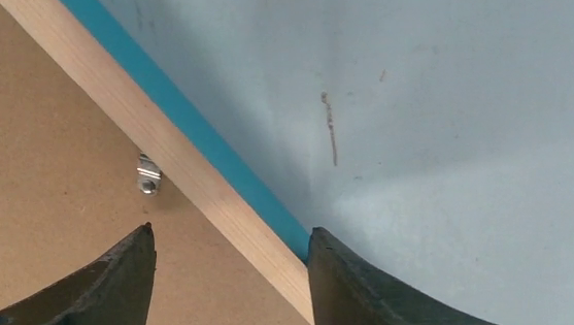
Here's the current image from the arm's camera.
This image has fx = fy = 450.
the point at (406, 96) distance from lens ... 14.3 cm
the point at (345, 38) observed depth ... 13.7 cm
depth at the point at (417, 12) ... 13.3 cm
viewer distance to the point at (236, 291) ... 17.7 cm
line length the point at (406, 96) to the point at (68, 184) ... 12.5 cm
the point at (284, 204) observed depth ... 16.0 cm
